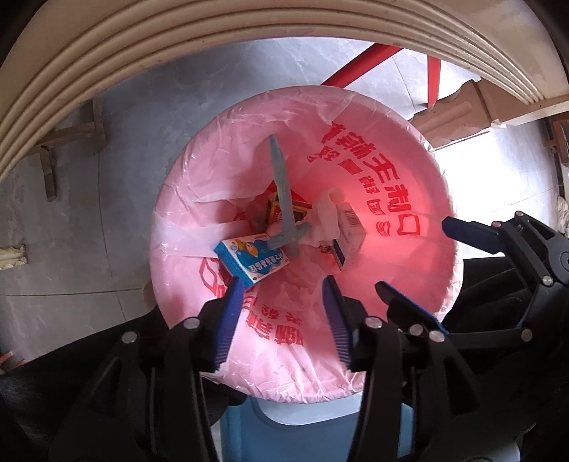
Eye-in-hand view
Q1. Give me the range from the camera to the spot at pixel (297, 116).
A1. 6.1 inches

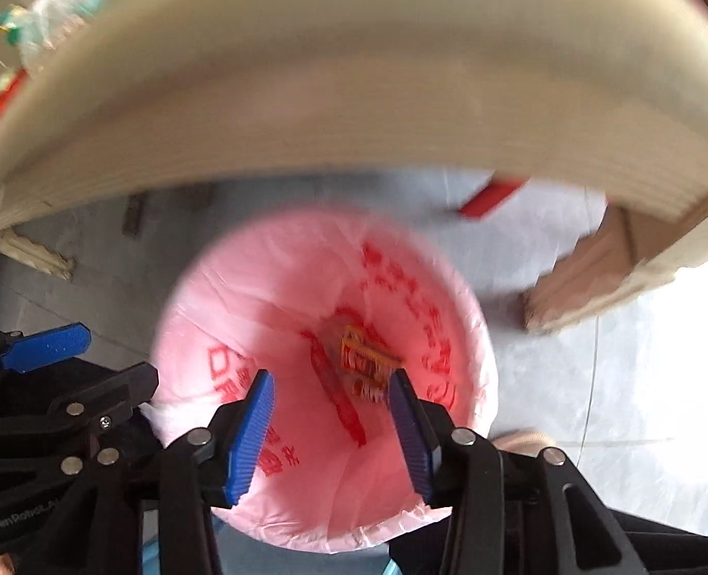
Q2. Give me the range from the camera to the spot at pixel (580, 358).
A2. 15.8 inches

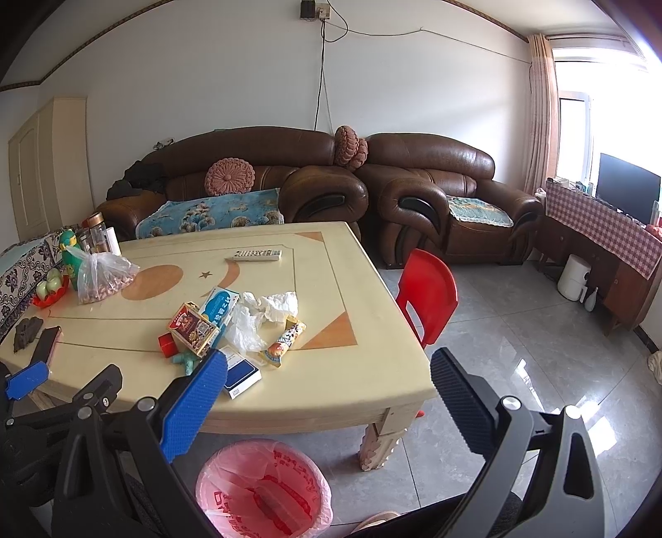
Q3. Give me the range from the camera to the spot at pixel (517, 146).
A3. 79.6 inches

